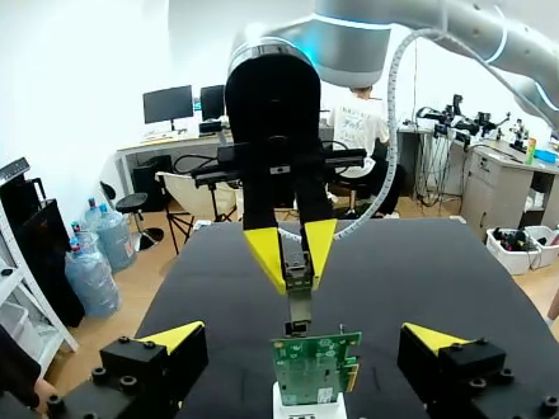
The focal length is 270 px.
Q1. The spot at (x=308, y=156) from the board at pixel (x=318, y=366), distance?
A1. 17 cm.

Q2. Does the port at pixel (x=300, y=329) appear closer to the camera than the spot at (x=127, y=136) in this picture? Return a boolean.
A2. True

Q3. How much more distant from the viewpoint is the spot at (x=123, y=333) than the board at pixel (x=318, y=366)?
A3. 100 cm.

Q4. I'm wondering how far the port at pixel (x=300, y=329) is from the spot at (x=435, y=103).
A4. 301 cm.

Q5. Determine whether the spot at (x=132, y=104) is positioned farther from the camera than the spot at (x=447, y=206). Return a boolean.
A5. True

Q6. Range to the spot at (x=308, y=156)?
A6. 21 cm.

